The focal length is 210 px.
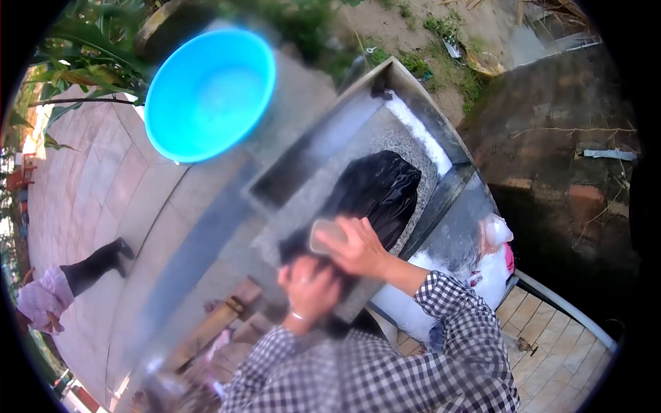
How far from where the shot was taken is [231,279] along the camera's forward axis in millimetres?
1174

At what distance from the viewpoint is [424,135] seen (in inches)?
22.98

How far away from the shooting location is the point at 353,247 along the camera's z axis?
0.392 metres

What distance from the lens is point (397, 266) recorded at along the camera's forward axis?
1.228 ft

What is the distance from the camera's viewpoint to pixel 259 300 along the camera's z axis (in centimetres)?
121.6

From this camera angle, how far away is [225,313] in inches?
45.31

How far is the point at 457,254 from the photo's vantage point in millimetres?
552

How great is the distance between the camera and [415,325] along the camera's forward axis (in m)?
0.533

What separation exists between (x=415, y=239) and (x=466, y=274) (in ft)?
0.863

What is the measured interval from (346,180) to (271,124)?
0.279 m

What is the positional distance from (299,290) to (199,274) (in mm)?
1138

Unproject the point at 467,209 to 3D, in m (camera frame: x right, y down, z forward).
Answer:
(0.440, 0.008, 0.537)

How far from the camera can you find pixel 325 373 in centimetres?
20.9

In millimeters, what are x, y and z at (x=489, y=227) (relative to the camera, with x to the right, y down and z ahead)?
(561, 72, 548)

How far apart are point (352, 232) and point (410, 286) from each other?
156 mm

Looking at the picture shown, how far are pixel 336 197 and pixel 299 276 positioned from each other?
0.596 feet

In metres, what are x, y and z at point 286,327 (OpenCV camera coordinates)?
(-0.072, 0.242, 0.370)
